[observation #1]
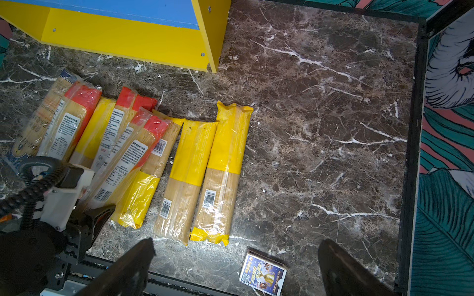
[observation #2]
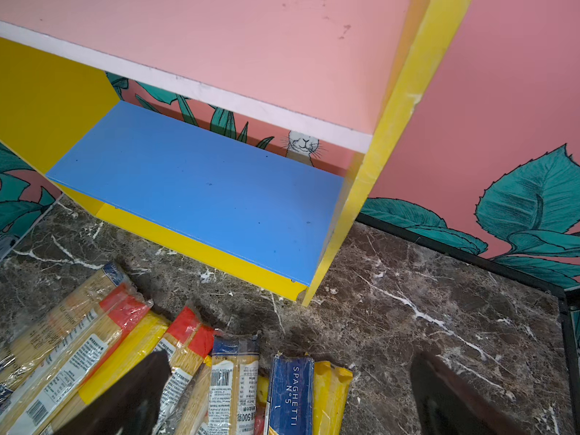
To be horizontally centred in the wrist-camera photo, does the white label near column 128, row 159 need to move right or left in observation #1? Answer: right
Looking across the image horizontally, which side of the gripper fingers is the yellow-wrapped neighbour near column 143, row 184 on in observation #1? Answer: left
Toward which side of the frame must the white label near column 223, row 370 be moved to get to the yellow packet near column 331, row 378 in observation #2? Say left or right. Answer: right
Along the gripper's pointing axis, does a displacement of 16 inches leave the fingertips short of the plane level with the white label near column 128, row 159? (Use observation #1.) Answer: no
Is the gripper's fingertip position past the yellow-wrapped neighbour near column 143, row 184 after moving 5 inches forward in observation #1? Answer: no
